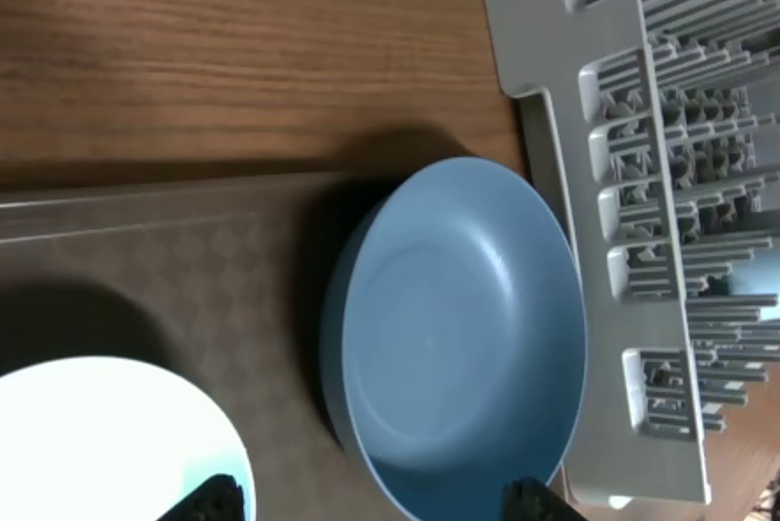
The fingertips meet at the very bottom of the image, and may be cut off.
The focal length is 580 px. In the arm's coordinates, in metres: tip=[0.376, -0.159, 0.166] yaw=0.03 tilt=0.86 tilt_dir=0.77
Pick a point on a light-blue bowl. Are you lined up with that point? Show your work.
Light-blue bowl: pixel (456, 324)
Going straight down, the gripper lands at: (87, 417)
Error right in the picture ≈ 0.217 m
Error up in the picture ≈ 0.044 m
Picture right, in the arm's axes = (cos(yaw), sin(yaw)) = (cos(0.03), sin(0.03)) = (1.000, 0.030)
Picture up, in the arm's axes = (-sin(yaw), cos(yaw)) = (-0.030, 1.000)
Move = error right * picture right + error up * picture up = 0.217 * (1.000, 0.030) + 0.044 * (-0.030, 1.000) = (0.216, 0.051) m
Target = tip + move = (0.376, -0.159) + (0.216, 0.051) = (0.592, -0.108) m
Length of the move = sqrt(0.216^2 + 0.051^2) = 0.222 m
Lined up (within 0.02 m)? 0.222 >= 0.02, so no
